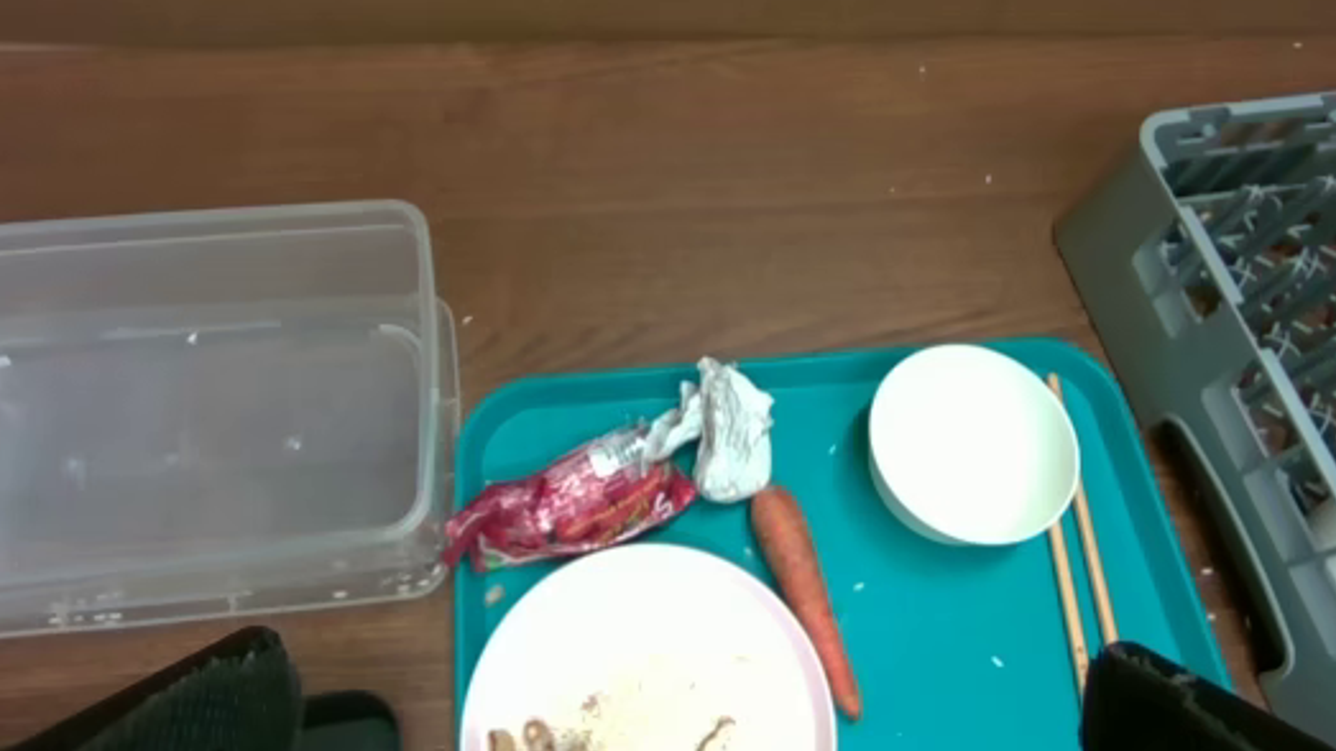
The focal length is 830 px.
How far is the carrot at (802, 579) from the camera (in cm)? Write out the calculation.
Actual size ≈ 12.6 cm
Edges: (764, 491), (860, 714)
Size in the image = √((860 − 764)² + (714 − 491)²) = 243 px
Depth = focal length × actual size / size in the image = 830 × 12.6 / 243 = 43.0 cm
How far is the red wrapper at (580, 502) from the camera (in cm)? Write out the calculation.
Actual size ≈ 12.9 cm
Edges: (448, 561), (668, 464)
Size in the image = √((668 − 448)² + (561 − 464)²) = 240 px
Depth = focal length × actual size / size in the image = 830 × 12.9 / 240 = 44.6 cm
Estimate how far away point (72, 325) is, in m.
0.490
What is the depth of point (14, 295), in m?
0.456
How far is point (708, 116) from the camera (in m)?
0.618
